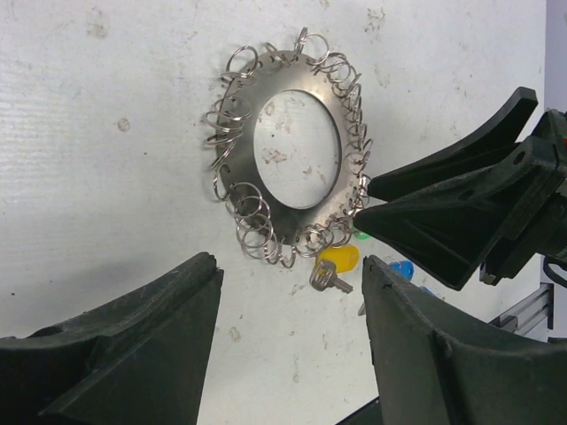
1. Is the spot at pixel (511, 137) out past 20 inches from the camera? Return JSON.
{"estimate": false}
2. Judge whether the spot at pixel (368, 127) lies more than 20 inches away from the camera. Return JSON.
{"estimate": false}
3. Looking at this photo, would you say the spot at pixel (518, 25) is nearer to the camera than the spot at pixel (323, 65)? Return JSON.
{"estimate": false}
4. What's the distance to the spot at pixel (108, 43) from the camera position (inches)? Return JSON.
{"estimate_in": 7.8}
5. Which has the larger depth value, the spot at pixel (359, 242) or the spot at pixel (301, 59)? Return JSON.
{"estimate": "spot at pixel (359, 242)"}
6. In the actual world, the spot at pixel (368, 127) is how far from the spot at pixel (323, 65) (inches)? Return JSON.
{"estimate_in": 2.8}
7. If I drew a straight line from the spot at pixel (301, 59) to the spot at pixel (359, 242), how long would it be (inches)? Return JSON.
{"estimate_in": 6.2}
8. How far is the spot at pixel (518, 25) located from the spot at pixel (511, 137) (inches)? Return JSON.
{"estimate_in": 18.9}
